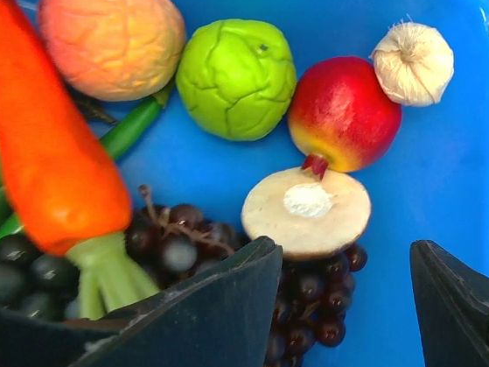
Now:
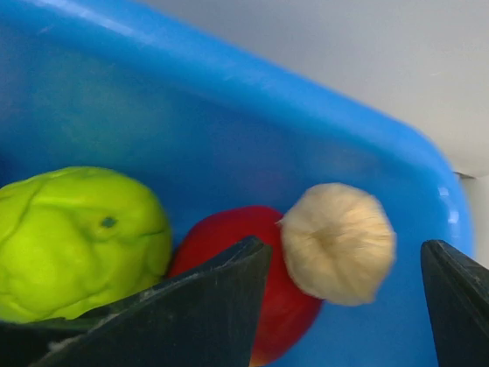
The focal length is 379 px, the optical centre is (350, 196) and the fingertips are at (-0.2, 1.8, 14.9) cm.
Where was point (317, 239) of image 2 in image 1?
[399, 55]
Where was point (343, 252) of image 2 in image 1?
[418, 60]
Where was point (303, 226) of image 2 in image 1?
[389, 48]
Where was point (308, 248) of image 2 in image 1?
[393, 62]
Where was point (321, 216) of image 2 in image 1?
[401, 39]
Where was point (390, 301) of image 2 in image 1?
[451, 104]
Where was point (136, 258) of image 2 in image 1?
[281, 72]
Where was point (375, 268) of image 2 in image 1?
[441, 71]
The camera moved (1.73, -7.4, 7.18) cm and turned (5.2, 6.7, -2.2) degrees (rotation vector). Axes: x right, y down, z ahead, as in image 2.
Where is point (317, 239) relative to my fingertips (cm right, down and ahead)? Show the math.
Match in image 1: (399, 55)
Lens distortion: small
With the camera's turn undone = (399, 55) rotated by (-5.2, -6.7, 2.2) degrees = (358, 95)
Parallax in y = 95 − 239 = -144 px
Pixels from centre = 95 − 196 = -101 px
Depth = (focal length × move down − pixels from centre × move ahead) ÷ parallax = (379 × (-7.4) − (-101) × 7.18) ÷ (-144) = (-2804.6 − (-725.18)) ÷ (-144) = -2079.42 ÷ (-144) = 14.4 cm
Right of the camera = (x − centre x) × depth ÷ focal length = (317 − 350) × 14.4 ÷ 379 = -1.3 cm
Down from the camera = (y − centre y) × depth ÷ focal length = (239 − 196) × 14.4 ÷ 379 = 1.6 cm
Offset = (right, down, depth) − fingertips = (-1.3, 1.6, 14.4) − (-0.2, 1.8, 14.9) = (-1.1, -0.2, -0.5) cm
Between the fingers? yes
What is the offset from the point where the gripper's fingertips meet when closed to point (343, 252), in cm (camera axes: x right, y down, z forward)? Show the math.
Match in image 1: (418, 60)
Lens distortion: small
With the camera's turn undone = (418, 60) rotated by (-5.2, -6.7, 2.2) degrees = (376, 101)
Parallax in y = 101 − 252 = -151 px
Pixels from centre = 101 − 196 = -95 px
Depth = (focal length × move down − pixels from centre × move ahead) ÷ parallax = (379 × (-7.4) − (-95) × 7.18) ÷ (-151) = (-2804.6 − (-682.1)) ÷ (-151) = -2122.5 ÷ (-151) = 14.1 cm
Right of the camera = (x − centre x) × depth ÷ focal length = (343 − 350) × 14.1 ÷ 379 = -0.3 cm
Down from the camera = (y − centre y) × depth ÷ focal length = (252 − 196) × 14.1 ÷ 379 = 2.1 cm
Offset = (right, down, depth) − fingertips = (-0.3, 2.1, 14.1) − (-0.2, 1.8, 14.9) = (-0.1, 0.3, -0.8) cm
Between the fingers? yes
